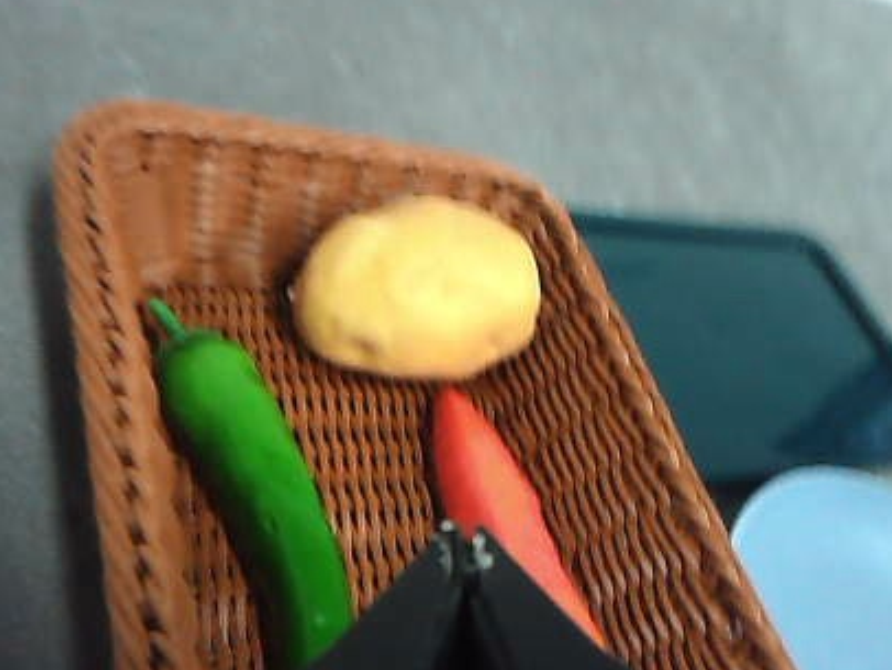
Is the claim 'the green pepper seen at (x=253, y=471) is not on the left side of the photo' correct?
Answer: no
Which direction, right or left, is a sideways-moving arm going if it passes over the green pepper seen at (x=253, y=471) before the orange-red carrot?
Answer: right
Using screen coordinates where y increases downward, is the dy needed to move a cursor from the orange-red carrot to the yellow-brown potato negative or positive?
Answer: negative
